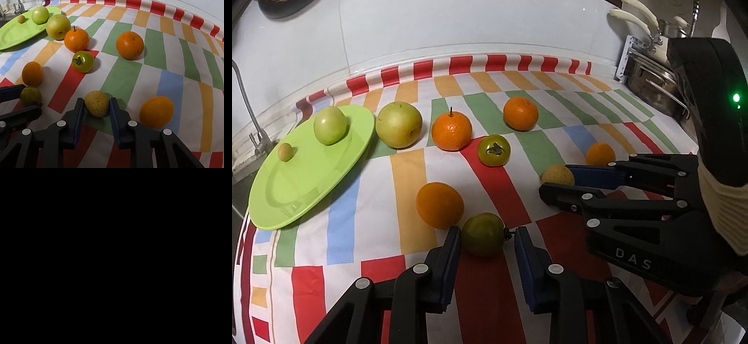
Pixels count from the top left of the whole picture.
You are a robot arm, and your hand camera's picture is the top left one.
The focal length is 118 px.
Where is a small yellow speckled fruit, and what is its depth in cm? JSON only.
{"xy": [96, 103], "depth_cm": 10.9}
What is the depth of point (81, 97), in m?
0.137
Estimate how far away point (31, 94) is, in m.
0.116
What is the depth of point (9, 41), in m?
0.235
